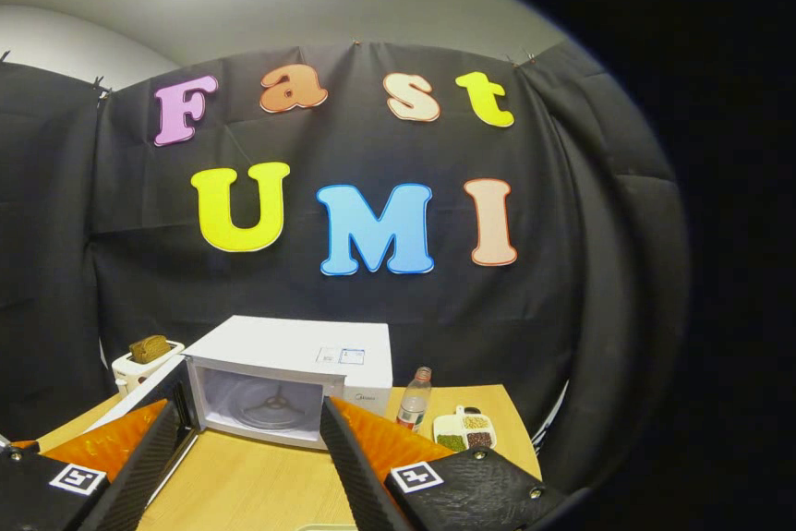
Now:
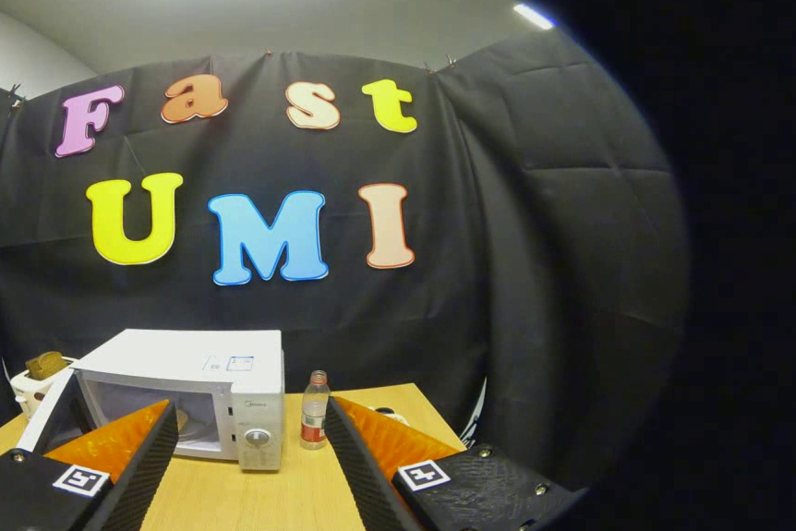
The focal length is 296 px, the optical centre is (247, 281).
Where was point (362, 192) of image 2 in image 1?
[467, 187]
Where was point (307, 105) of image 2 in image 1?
[407, 97]
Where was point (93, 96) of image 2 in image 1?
[186, 86]
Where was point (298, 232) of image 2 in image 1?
[406, 225]
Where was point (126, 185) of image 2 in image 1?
[231, 173]
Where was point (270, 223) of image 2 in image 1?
[378, 215]
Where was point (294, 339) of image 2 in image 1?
[399, 333]
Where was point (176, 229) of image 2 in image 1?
[285, 218]
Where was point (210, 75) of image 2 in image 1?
[303, 65]
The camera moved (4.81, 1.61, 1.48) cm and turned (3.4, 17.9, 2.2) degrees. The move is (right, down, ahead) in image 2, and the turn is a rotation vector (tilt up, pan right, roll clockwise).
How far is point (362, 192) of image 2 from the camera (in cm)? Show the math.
Same point in image 1: (467, 187)
Lens distortion: too large to triangulate
Depth by eye ~ 82.9 cm
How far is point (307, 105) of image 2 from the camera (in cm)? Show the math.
Same point in image 1: (407, 97)
Lens distortion: too large to triangulate
Depth by eye ~ 81.5 cm
